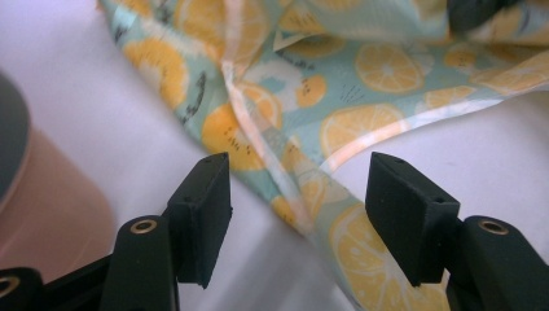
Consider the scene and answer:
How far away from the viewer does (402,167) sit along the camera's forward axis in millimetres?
87

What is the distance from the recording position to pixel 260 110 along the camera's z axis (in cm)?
16.7

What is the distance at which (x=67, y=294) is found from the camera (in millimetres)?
57

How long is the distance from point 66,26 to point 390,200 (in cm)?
23.5

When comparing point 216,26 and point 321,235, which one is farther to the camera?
point 216,26

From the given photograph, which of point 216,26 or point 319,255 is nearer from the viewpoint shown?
point 319,255

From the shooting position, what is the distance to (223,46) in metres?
0.174

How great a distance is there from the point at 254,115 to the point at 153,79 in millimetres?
65

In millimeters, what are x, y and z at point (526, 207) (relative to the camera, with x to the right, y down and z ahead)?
(141, 29, 156)

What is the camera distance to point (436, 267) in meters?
0.072

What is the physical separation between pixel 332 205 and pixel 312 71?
10.0 centimetres

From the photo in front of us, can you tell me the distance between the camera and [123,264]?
0.054 metres

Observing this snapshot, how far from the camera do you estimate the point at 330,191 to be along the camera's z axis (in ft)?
0.423

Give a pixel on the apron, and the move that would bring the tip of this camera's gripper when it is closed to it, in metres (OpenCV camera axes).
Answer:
(389, 71), offset (0.069, -0.065, 0.078)

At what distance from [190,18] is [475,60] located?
0.198 m

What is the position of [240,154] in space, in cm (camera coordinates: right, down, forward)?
(-1.9, 0.0, 15.1)

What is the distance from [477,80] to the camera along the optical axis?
190 mm

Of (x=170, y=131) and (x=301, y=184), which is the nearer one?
(x=301, y=184)
